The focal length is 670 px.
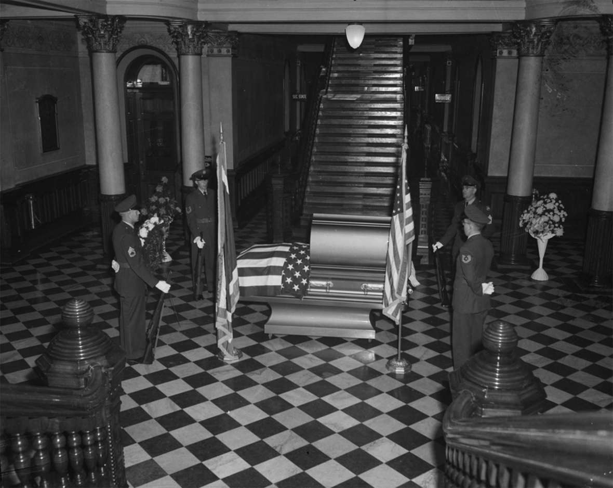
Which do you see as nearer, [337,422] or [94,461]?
[94,461]

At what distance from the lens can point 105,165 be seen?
39.5 feet

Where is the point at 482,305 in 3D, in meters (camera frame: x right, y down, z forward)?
(1.91, 0.66, 7.28)

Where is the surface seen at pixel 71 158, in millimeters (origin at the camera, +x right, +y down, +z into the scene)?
(-5161, -1880, 14781)

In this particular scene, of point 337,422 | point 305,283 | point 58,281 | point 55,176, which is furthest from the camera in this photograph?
point 55,176

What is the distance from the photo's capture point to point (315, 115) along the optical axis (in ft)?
48.2

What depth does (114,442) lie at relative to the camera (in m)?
3.92

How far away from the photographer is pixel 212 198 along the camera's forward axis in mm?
10438

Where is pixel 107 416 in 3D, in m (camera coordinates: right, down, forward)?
(-1.11, 0.96, 3.74)

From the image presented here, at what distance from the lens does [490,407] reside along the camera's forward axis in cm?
332

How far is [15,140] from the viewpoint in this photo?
12.6 metres

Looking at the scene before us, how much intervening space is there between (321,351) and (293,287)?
870 mm

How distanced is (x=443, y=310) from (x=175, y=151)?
8.57m

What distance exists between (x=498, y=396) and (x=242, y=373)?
4858 millimetres

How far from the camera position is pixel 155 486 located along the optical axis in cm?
562

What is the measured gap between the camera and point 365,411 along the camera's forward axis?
6941mm

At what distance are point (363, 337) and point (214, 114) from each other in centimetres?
807

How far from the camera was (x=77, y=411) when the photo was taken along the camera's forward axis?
353cm

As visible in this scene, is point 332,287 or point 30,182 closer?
point 332,287

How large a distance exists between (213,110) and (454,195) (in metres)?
6.50

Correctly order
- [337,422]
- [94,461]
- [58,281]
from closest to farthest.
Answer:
[94,461] < [337,422] < [58,281]

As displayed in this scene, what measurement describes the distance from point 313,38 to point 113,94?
915cm

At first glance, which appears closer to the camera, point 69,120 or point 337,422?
point 337,422
